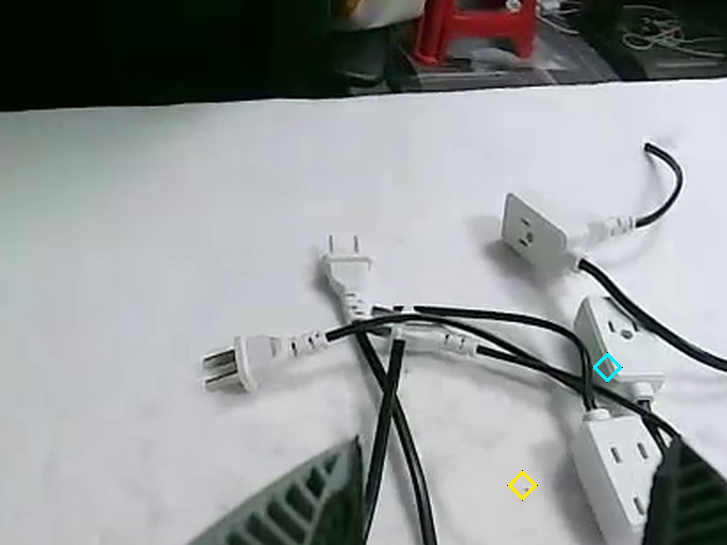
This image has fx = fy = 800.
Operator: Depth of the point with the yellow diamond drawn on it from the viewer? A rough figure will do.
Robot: Approximately 28 centimetres.
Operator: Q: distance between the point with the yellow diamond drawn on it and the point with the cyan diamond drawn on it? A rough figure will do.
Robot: Estimated: 7 centimetres.
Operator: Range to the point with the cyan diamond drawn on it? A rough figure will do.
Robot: The depth is 32 centimetres.
